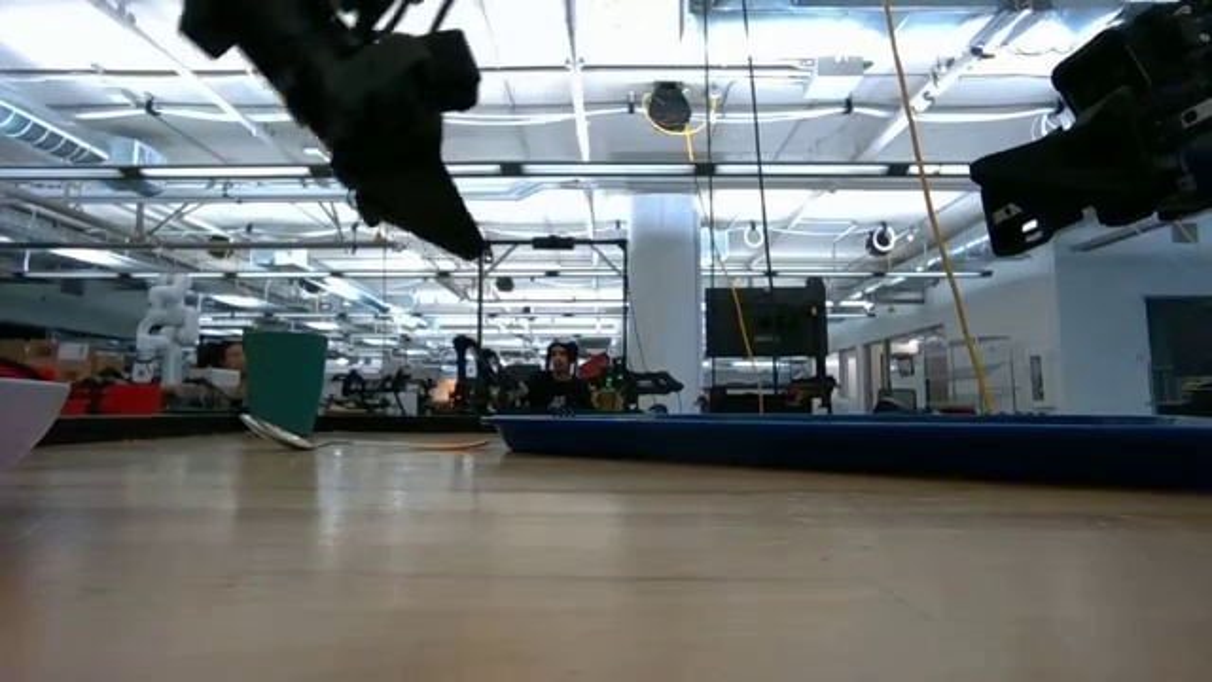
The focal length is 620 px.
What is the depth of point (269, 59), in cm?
35.8
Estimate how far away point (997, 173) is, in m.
0.340
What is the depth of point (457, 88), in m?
0.397
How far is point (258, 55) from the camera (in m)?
0.361
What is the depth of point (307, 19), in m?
0.359
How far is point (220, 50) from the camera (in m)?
0.387
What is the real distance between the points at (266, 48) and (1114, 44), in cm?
48.5
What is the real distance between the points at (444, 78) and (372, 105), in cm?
6.9
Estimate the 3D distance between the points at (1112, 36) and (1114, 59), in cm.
1.3
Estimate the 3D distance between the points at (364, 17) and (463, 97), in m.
0.077
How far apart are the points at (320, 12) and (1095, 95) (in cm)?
46.7
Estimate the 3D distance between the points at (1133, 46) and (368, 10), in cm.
44.2
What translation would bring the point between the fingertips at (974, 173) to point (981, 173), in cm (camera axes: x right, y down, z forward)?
0.1, 0.1, -0.5
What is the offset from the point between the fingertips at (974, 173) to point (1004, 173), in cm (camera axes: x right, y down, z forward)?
1.2, 0.2, -0.7
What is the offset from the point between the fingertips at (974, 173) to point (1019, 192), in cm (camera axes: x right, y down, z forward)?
2.3, 1.1, -0.4
